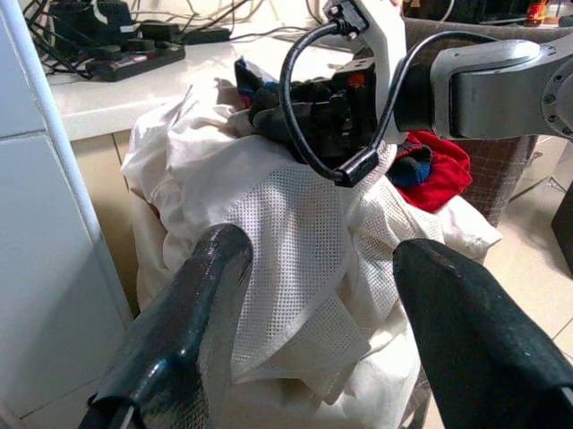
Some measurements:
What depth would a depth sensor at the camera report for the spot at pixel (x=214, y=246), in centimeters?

8.4 cm

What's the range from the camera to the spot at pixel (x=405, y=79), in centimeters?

22.7 cm

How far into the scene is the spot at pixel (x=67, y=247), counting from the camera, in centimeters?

28.6 cm

